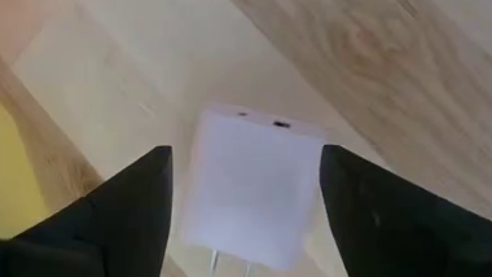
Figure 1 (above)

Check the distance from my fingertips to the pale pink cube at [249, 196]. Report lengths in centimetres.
approx. 2.1 centimeters

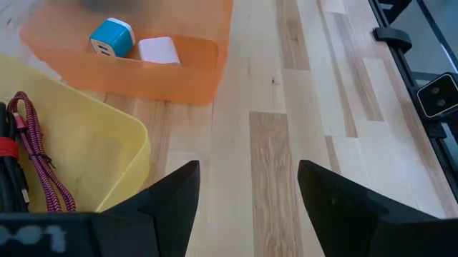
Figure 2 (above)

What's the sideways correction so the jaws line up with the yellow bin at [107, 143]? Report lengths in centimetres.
left 13.5 centimeters

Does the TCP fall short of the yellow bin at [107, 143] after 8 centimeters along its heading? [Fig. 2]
yes

